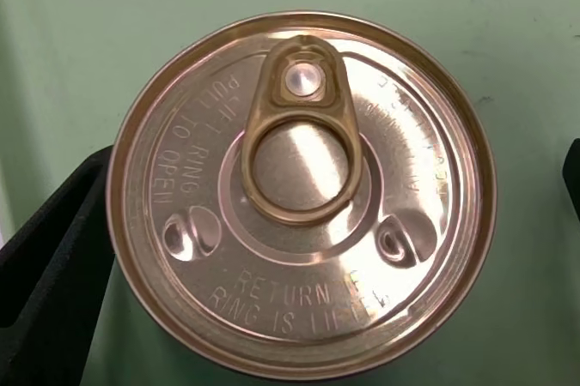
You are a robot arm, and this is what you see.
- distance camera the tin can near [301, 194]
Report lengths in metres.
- 0.097 m
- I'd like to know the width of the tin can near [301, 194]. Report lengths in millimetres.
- 66 mm
